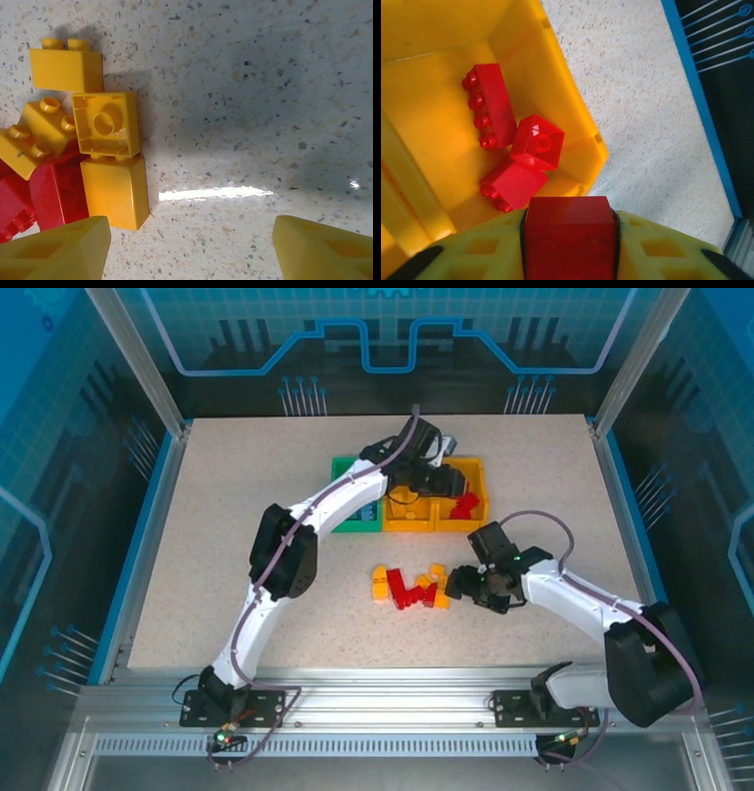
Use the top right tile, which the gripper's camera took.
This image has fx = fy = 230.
**How far are the tips of the gripper jaws from the red lego located at (569, 245)?**
~1.4 centimeters.

